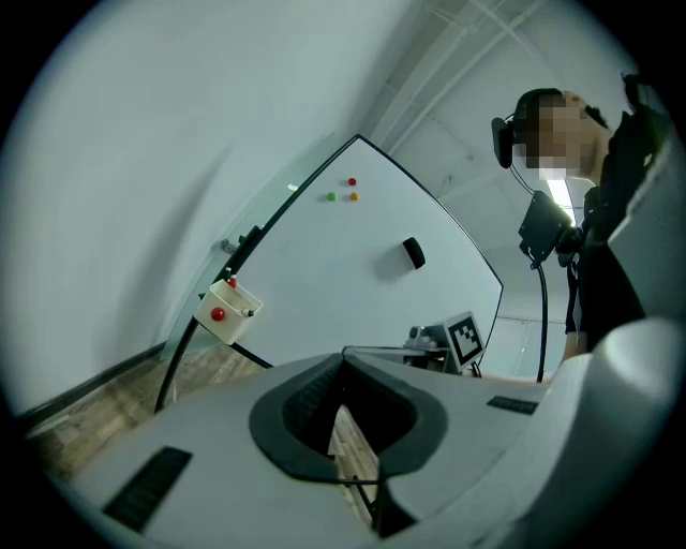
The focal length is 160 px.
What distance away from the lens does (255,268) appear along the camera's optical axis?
423 millimetres

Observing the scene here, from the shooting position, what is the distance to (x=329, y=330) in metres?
0.462

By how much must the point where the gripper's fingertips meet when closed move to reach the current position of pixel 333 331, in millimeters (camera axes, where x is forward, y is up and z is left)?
(355, -121, 33)

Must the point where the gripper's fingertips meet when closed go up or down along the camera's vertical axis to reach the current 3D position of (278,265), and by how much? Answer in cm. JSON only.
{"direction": "up", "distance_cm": 7.6}

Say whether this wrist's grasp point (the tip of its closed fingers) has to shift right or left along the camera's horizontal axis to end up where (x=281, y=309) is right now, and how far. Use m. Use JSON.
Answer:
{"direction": "left", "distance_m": 0.179}

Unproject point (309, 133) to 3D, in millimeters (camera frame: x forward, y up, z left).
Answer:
(1003, 1080, 253)

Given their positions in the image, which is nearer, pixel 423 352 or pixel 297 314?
pixel 423 352

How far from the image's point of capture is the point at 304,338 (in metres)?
0.441

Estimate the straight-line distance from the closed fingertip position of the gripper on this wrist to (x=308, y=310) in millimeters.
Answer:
362

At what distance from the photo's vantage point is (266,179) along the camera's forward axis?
1005mm

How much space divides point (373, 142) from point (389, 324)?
2.715 meters

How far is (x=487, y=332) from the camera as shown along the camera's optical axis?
67.3 cm

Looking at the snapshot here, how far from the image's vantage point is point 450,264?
618 mm

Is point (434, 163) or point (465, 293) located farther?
point (434, 163)

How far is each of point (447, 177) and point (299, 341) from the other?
3069mm

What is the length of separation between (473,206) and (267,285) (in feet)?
10.983

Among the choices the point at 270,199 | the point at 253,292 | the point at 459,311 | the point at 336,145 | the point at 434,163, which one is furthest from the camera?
the point at 434,163

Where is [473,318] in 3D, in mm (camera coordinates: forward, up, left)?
(184, -63, -182)

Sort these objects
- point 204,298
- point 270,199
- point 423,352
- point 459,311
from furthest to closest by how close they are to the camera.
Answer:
1. point 270,199
2. point 459,311
3. point 204,298
4. point 423,352

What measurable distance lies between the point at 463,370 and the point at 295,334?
40.2 centimetres

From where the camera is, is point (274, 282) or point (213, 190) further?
point (213, 190)

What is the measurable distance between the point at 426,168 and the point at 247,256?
9.805 ft

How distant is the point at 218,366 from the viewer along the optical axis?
45.80 inches

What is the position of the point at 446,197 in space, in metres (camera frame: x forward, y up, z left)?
(2.340, 1.297, -1.784)

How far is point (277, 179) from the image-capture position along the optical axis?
3.766ft

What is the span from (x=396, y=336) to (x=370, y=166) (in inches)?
25.00

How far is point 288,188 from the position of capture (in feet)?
4.322
